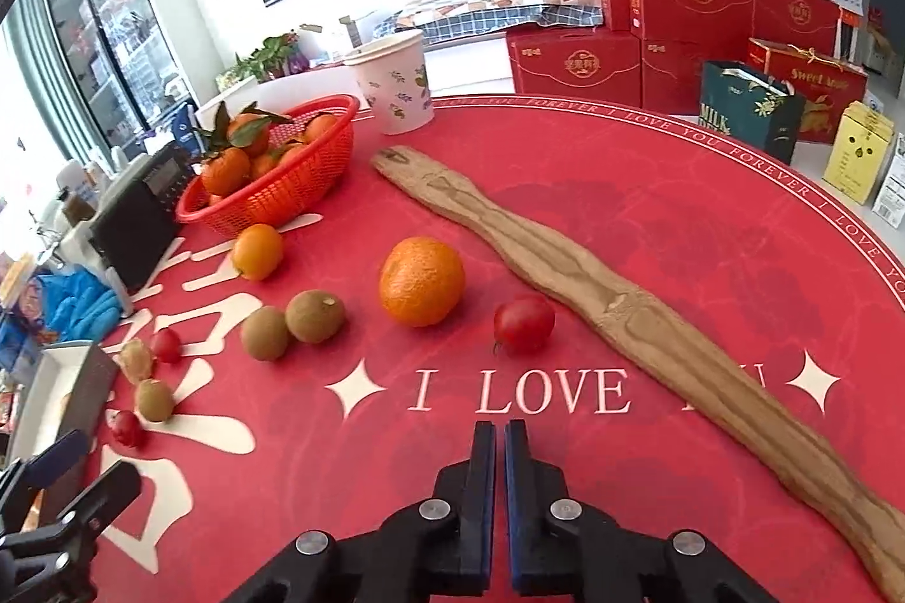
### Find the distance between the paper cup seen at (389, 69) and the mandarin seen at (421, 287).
8.8 in

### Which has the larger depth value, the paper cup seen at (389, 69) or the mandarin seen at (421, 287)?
the paper cup

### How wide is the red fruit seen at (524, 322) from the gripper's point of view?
0.9 in

